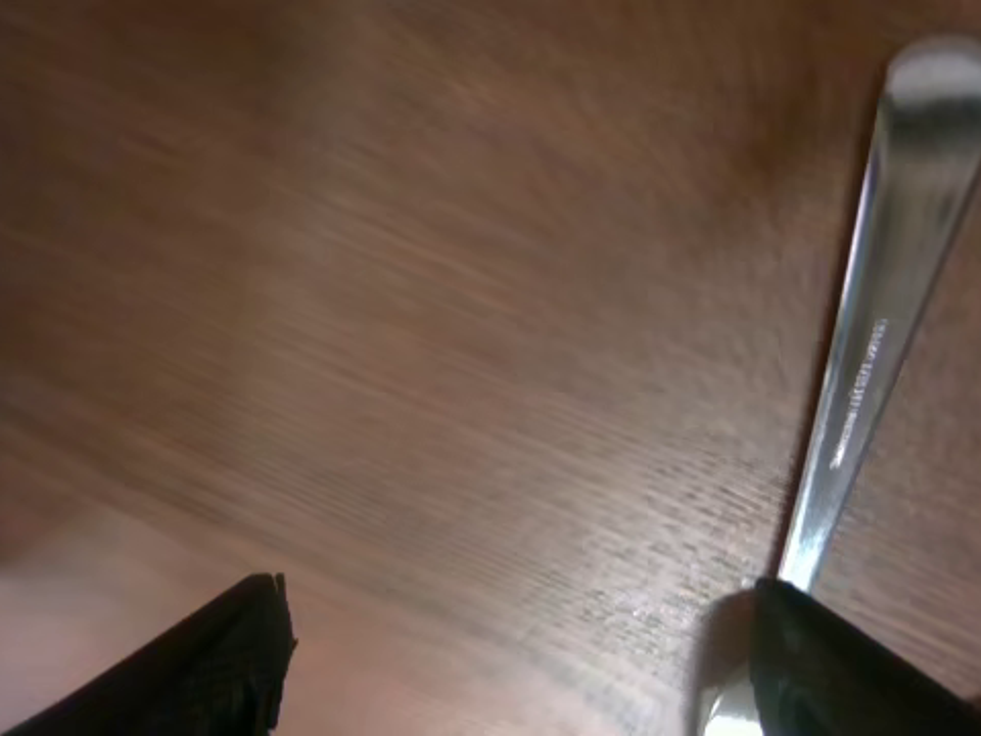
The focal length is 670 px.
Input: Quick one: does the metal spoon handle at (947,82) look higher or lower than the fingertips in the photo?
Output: Higher.
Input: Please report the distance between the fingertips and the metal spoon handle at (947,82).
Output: About 112 millimeters.
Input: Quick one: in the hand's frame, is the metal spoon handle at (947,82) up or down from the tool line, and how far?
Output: Up 68 millimeters.
